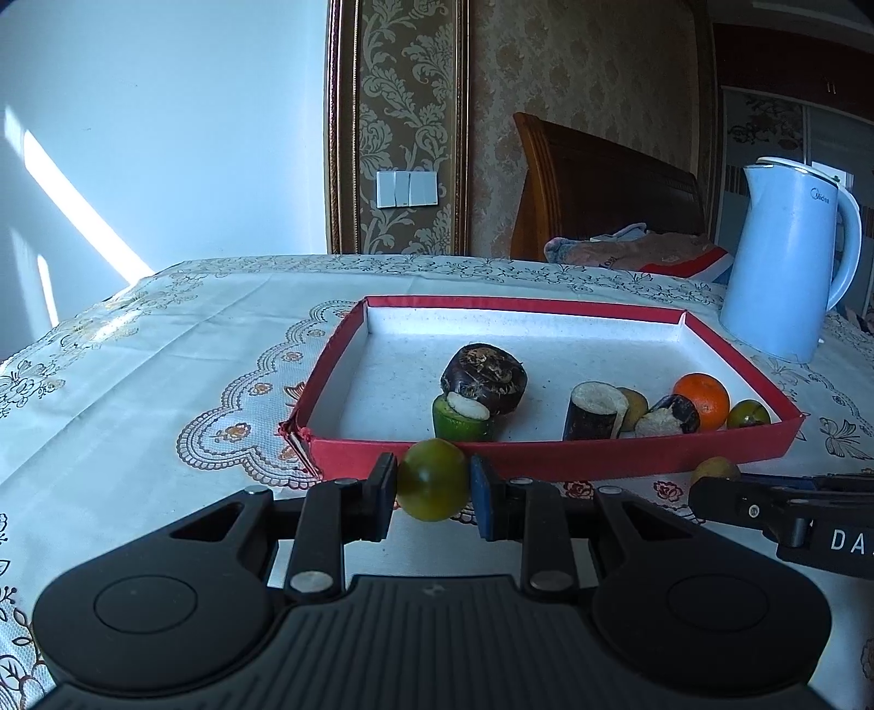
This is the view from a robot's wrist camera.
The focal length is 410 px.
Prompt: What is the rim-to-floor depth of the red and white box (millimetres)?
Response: around 32 mm

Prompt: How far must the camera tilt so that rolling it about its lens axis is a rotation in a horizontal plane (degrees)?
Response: around 63 deg

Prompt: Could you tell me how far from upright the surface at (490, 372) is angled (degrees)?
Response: around 65 deg

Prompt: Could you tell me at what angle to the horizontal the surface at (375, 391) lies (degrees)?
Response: around 2 deg

